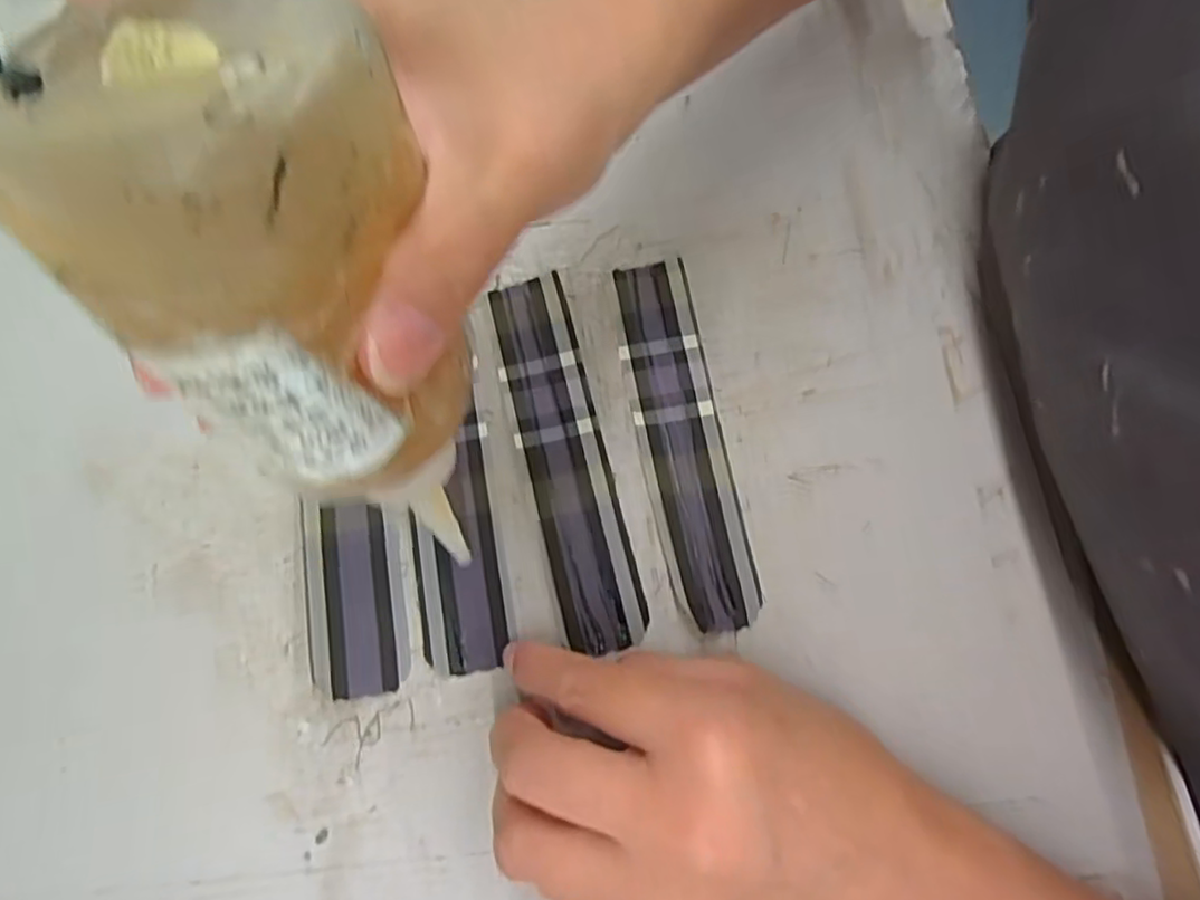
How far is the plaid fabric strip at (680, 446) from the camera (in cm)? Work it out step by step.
Endpoints: (640, 267), (727, 631)
True span ≈ 13.9 cm
Span in the image = sqrt((727 - 640)^2 + (631 - 267)^2) = 374 px
Focal length ≈ 750 px
Distance = focal length * true span / span in the image = 750 * 13.9 / 374 = 27.9 cm
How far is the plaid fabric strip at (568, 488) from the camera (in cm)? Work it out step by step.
Endpoints: (523, 281), (616, 650)
True span ≈ 14.0 cm
Span in the image = sqrt((616 - 523)^2 + (650 - 281)^2) = 381 px
Distance = focal length * true span / span in the image = 750 * 14.0 / 381 = 27.6 cm
